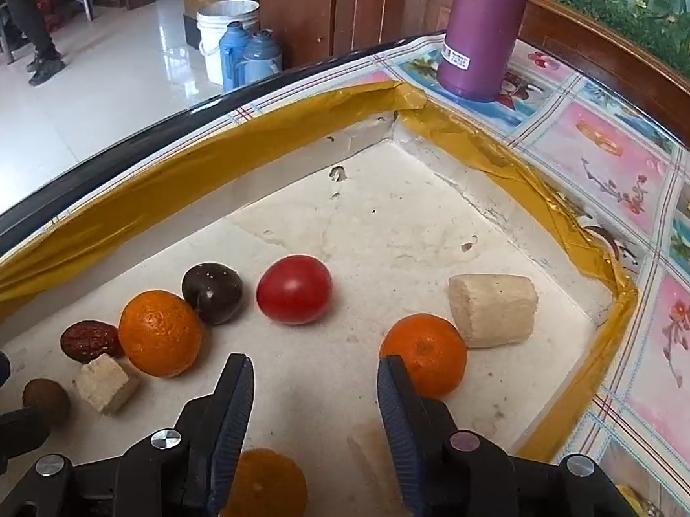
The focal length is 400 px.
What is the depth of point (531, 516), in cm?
6.2
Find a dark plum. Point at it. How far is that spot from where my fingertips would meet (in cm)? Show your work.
Where the fingertips would meet: pixel (314, 371), depth: about 12.9 cm
Dark plum: pixel (213, 285), depth: about 16.6 cm
Forward = object depth - fingertip depth = 16.6 - 12.9 = 3.7 cm
Right of the fingertips: about -4.3 cm
Down from the fingertips: about -2.7 cm
Distance = sqrt(forward^2 + right^2 + down^2) = sqrt(3.7^2 + (-4.3)^2 + (-2.7)^2) = 6.3 cm
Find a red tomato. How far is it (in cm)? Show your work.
Position in the image: (294, 290)
Edges: (255, 290), (333, 290)
Span in the image = 333 - 255 = 78 px
Real span: about 3.2 cm
Distance = focal length * real span / span in the image = 400 * 3.2 / 78 = 16.4 cm
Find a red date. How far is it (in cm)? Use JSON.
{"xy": [91, 341], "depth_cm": 15.2}
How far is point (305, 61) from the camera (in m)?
1.41
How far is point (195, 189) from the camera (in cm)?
19.0
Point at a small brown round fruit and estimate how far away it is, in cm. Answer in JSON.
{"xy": [46, 401], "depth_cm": 13.1}
